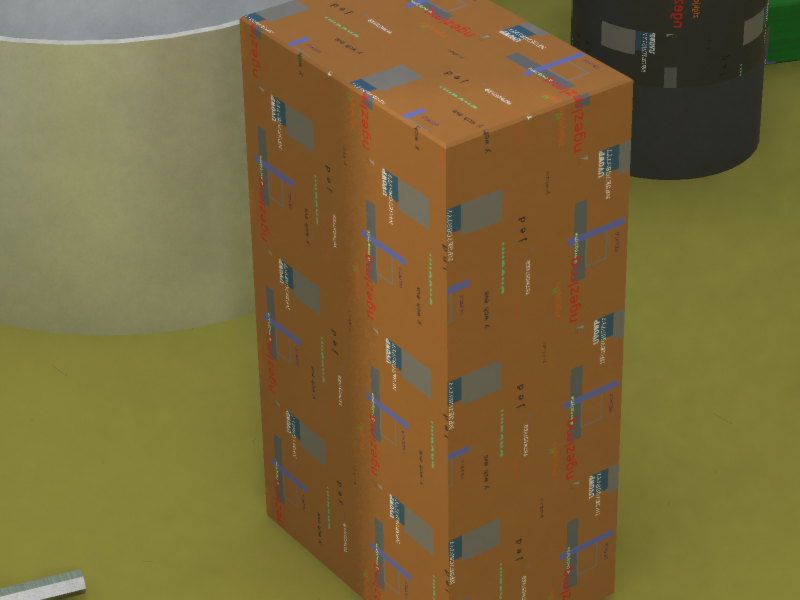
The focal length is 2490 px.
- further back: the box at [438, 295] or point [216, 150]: point [216, 150]
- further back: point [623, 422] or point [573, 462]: point [623, 422]
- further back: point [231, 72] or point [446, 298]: point [231, 72]
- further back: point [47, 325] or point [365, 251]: point [47, 325]
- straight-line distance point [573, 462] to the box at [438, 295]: 8.4 centimetres
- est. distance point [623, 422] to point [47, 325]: 20.7 centimetres
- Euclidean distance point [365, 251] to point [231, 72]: 17.3 centimetres
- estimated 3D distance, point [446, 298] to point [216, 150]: 21.4 centimetres
